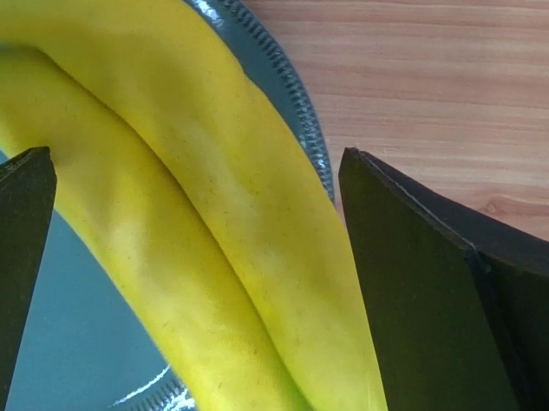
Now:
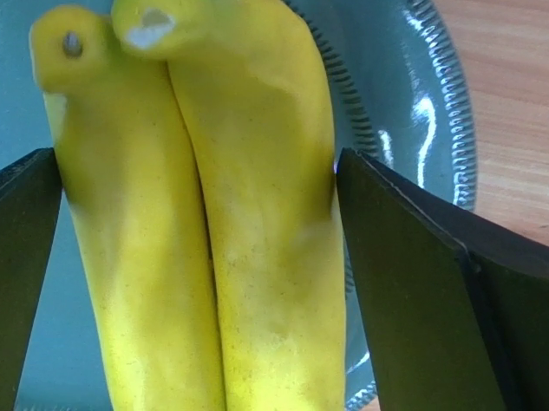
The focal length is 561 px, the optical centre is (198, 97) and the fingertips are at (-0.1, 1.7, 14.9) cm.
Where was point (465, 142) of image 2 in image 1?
[314, 128]
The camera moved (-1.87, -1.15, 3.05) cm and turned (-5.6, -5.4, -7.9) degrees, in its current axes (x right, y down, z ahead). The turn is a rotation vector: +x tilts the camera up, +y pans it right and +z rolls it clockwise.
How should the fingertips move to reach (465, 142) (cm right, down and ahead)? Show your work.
In image 1: (314, 128)
Lens distortion: small
Without the rotation = (314, 128) rotated by (5.6, 5.4, 7.9) degrees = (368, 93)
Disparity in x = 368 - 465 = -97 px
Pixels from centre = 368 - 198 = 170 px
Depth = (focal length · move right - pixels from centre · move ahead) / disparity = (561 · (-1.87) - 170 · 3.05) / (-97) = (-1049.07 - 518.5) / (-97) = -1567.57 / (-97) = 16.2 cm
Right of the camera = (x - centre x) · depth / focal length = (465 - 198) · 16.2 / 561 = 7.7 cm
Down from the camera = (y - centre y) · depth / focal length = (142 - 97) · 16.2 / 561 = 1.3 cm
From the fingertips = (right, down, depth) - fingertips = (7.7, 1.3, 16.2) - (-0.1, 1.7, 14.9) = (7.8, -0.4, 1.3) cm
Between the fingers? no
